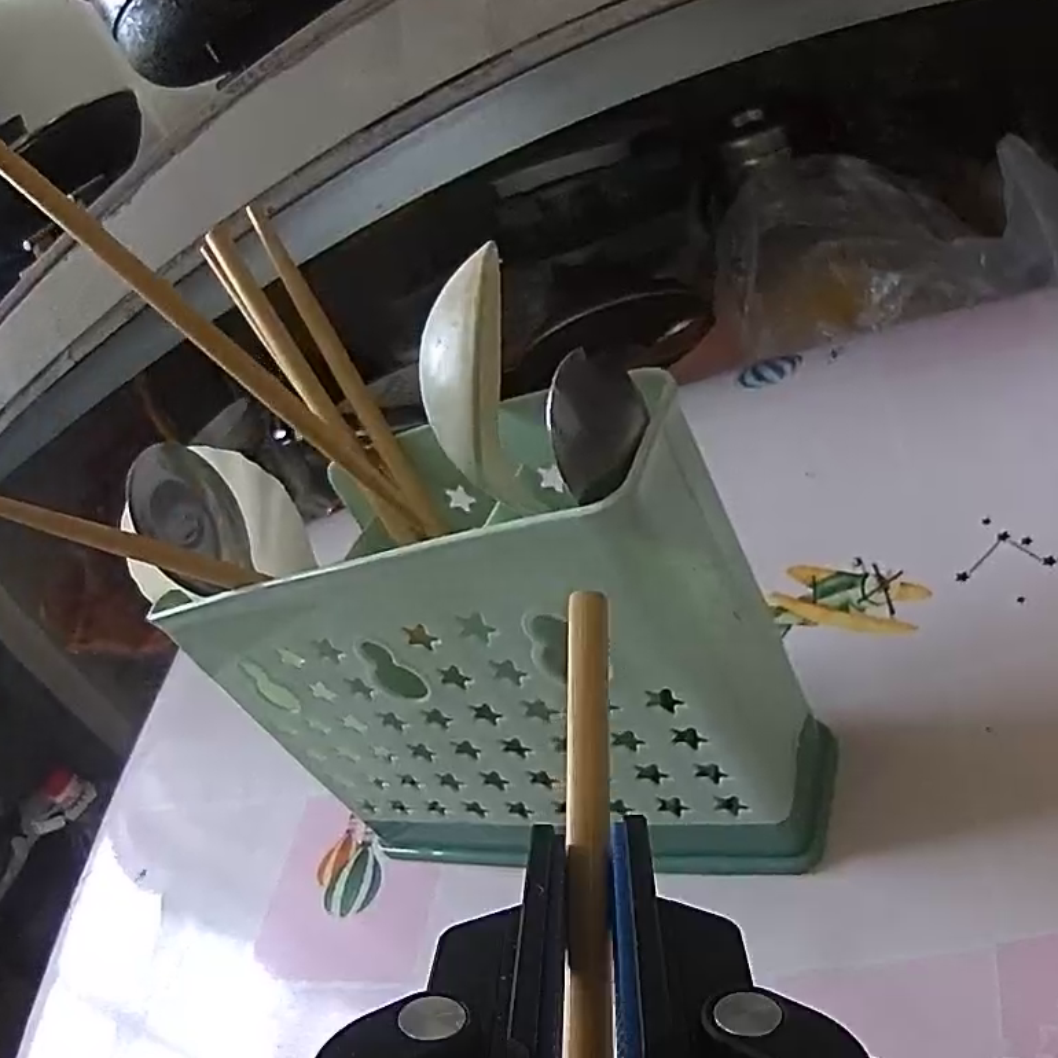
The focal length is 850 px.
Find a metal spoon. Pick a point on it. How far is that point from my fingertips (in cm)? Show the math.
Where the fingertips would meet: pixel (609, 879), depth ≈ 12.9 cm
Metal spoon: pixel (595, 410), depth ≈ 16.5 cm
Ahead = object depth - fingertip depth = 16.5 - 12.9 = 3.6 cm
Right of the fingertips ≈ -0.2 cm
Down from the fingertips ≈ -8.4 cm
Straight-line distance = sqrt(ahead^2 + right^2 + down^2) = sqrt(3.6^2 + (-0.2)^2 + (-8.4)^2) = 9.1 cm
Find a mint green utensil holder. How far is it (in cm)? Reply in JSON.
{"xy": [406, 669], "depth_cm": 23.0}
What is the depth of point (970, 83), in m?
0.64
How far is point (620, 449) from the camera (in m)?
0.17
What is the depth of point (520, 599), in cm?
19.2
